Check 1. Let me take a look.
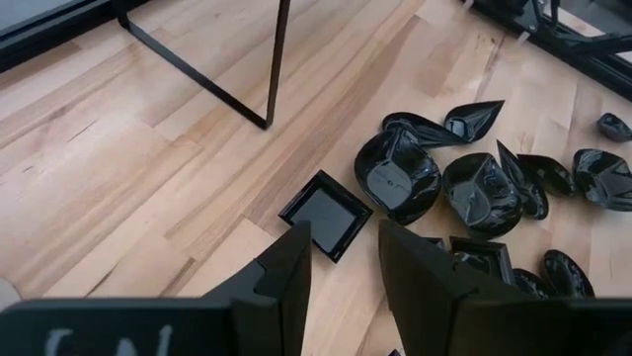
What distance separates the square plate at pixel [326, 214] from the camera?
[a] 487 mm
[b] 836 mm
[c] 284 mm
c

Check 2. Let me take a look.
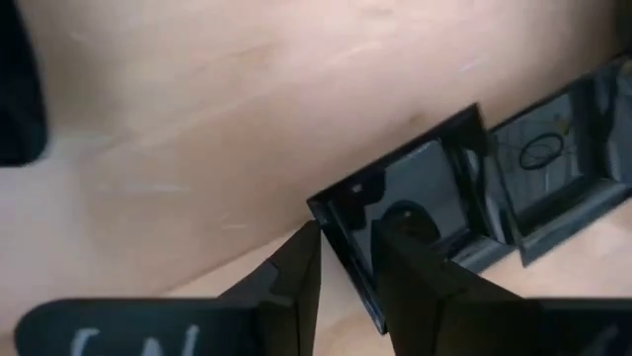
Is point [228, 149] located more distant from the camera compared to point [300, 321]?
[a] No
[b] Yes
b

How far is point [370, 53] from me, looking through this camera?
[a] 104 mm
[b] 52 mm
a

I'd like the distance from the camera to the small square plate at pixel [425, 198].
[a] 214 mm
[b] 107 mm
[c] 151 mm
b

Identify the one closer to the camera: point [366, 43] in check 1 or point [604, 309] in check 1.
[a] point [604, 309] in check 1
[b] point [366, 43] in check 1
a

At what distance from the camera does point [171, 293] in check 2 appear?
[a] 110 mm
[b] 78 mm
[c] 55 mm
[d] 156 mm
a

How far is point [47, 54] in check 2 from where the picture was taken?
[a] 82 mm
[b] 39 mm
a

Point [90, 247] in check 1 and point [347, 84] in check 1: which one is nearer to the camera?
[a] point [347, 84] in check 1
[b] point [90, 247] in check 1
b

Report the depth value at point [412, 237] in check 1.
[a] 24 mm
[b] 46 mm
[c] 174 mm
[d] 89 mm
d

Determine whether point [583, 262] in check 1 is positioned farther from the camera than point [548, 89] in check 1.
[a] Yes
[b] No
b

